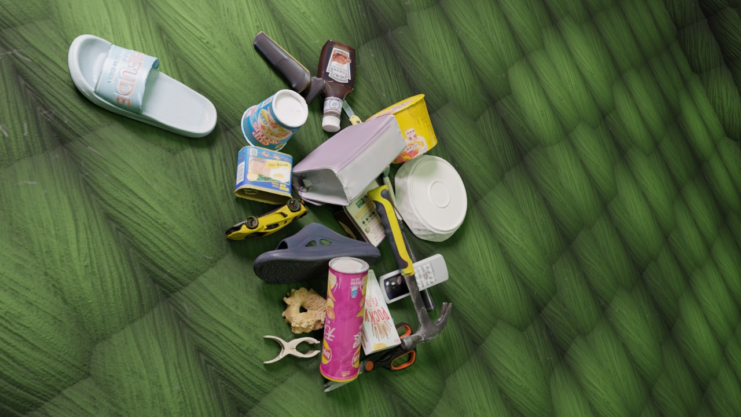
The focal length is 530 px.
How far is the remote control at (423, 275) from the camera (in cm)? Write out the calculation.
Edges: (382, 290), (446, 265)
Actual span across the line of sight ≈ 14.1 cm
Apparent span = √((446 - 382)² + (290 - 265)²) = 69 px
Depth = focal length · actual span / apparent span = 530 · 14.1 / 69 = 108.3 cm
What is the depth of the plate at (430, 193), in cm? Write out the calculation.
Edges: (430, 155), (430, 241)
Actual span across the line of sight ≈ 19.7 cm
Apparent span = 241 - 155 = 86 px
Depth = focal length · actual span / apparent span = 530 · 19.7 / 86 = 121.4 cm
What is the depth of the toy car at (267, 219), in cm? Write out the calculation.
Edges: (226, 238), (304, 204)
Actual span across the line of sight ≈ 15.0 cm
Apparent span = √((304 - 226)² + (238 - 204)²) = 85 px
Depth = focal length · actual span / apparent span = 530 · 15.0 / 85 = 93.5 cm
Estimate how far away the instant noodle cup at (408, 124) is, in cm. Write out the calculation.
Edges: (367, 120), (423, 94)
Actual span across the line of sight ≈ 13.4 cm
Apparent span = √((423 - 367)² + (120 - 94)²) = 62 px
Depth = focal length · actual span / apparent span = 530 · 13.4 / 62 = 114.5 cm
